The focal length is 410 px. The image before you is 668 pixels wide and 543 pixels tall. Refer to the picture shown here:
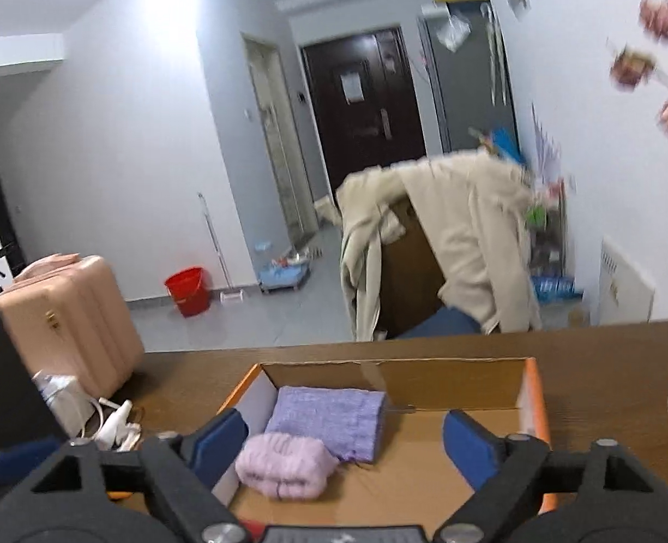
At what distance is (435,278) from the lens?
106.7 cm

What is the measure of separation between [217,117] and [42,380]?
8.187ft

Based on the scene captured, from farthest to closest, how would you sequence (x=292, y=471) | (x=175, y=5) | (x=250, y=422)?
(x=175, y=5), (x=250, y=422), (x=292, y=471)

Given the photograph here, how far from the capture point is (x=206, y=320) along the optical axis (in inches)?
110.57

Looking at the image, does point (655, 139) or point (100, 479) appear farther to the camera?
point (655, 139)

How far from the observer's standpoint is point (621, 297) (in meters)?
1.06

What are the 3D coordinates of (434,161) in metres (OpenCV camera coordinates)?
(0.267, -0.299, 1.042)

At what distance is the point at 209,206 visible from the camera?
2.83m

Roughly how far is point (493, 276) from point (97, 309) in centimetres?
88.2

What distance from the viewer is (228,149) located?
2745 mm

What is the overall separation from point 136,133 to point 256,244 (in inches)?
51.52

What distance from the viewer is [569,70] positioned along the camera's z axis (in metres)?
1.26

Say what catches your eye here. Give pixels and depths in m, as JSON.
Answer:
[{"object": "folded purple cloth", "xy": [328, 418], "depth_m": 0.422}, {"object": "orange-rimmed cardboard box", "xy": [535, 396], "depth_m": 0.327}, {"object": "beige coat", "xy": [453, 243], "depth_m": 1.015}, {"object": "rolled pink fluffy towel", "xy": [284, 464], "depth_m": 0.364}]

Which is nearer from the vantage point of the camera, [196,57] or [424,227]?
[424,227]

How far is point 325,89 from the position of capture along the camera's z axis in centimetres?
440.9

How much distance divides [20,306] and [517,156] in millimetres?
2792

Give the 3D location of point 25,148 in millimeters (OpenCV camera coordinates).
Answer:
(-2997, -1306, 2983)

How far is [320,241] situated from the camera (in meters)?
4.01
